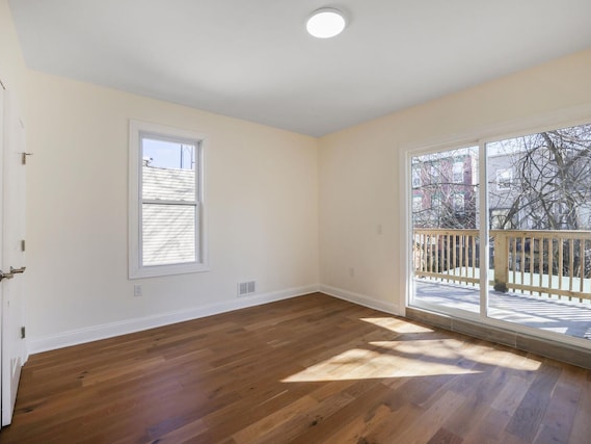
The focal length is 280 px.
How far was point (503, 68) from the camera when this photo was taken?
2.60m

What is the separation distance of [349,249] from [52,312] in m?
3.58

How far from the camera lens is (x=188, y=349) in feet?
8.76

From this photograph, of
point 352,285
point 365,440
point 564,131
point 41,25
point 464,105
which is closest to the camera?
point 365,440

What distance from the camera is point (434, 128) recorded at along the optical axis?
10.8 ft

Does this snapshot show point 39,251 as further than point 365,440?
Yes

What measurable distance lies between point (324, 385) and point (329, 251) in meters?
2.71

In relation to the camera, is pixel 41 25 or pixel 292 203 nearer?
pixel 41 25

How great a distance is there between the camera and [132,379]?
2179mm

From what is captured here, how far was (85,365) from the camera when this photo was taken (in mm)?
2362

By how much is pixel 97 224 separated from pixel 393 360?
124 inches

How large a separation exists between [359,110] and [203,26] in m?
2.17

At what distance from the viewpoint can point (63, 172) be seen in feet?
8.90

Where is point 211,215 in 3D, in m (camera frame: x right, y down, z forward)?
(-1.10, -0.08, 3.67)

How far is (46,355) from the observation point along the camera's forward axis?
252cm

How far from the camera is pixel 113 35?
83.6 inches

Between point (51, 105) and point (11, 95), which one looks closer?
point (11, 95)

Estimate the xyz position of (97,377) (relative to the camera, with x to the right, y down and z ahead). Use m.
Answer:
(-1.55, 1.21, 2.18)

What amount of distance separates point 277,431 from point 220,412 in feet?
1.36

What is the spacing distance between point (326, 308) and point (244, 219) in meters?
1.68

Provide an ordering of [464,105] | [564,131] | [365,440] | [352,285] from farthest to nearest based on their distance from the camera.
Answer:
[352,285] → [464,105] → [564,131] → [365,440]

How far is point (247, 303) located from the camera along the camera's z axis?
397cm

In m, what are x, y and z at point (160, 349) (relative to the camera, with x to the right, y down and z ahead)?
(-1.28, 1.21, 2.67)
